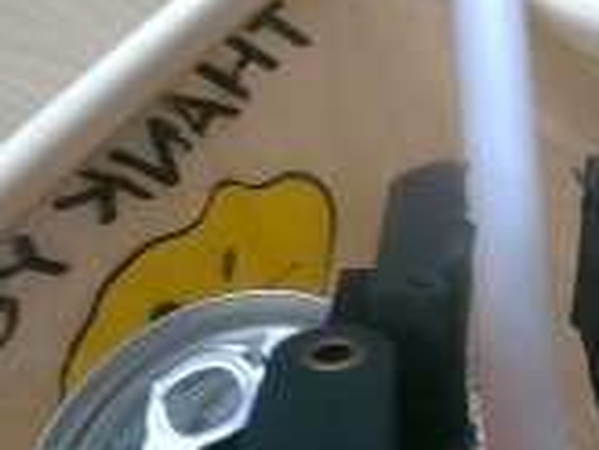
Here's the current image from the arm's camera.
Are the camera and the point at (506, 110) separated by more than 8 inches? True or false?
false
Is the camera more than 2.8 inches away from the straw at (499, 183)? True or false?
true
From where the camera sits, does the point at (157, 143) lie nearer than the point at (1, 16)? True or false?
true
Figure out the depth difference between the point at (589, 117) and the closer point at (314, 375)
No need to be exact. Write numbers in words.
three inches
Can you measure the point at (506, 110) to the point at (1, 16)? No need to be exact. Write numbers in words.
sixteen inches
